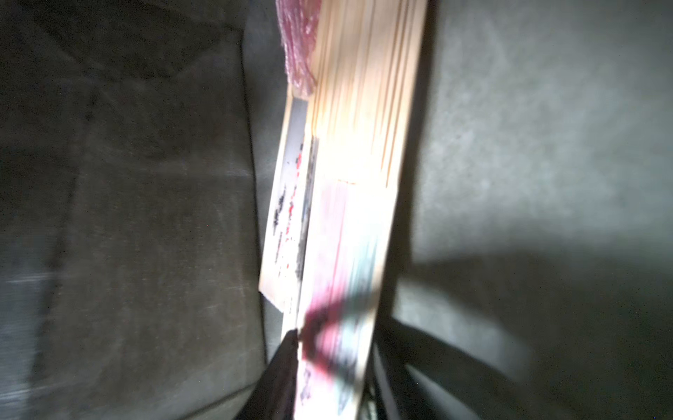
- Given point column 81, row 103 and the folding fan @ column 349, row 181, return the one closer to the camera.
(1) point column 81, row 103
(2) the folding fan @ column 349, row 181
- (2) the folding fan @ column 349, row 181
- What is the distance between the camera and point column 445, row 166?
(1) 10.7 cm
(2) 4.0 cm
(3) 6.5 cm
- (3) 6.5 cm
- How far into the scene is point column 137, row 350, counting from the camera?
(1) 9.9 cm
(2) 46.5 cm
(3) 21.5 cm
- (1) 9.9 cm
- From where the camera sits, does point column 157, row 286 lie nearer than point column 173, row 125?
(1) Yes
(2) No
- (1) Yes
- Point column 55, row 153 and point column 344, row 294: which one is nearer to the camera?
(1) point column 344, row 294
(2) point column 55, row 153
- (1) point column 344, row 294
